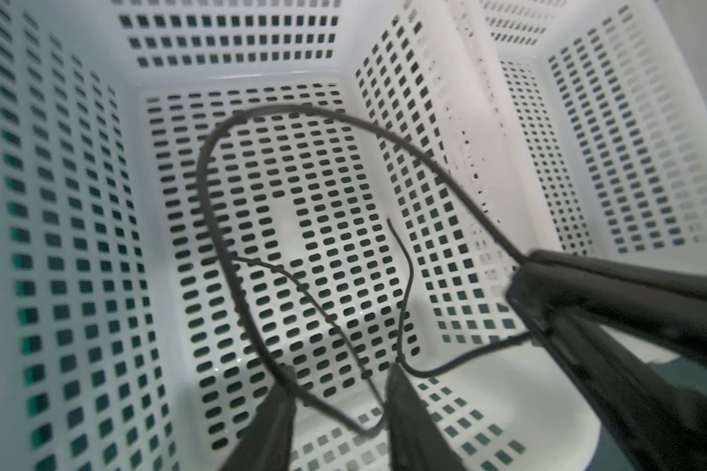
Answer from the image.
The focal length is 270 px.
Would lining up on the white basket near x=111, y=379 mean heading right? (Y/N) Answer: N
Ignoring left-right and up-down, how far ahead of the fingers along the approach axis is the white basket near x=111, y=379 in millimeters? Answer: 29mm
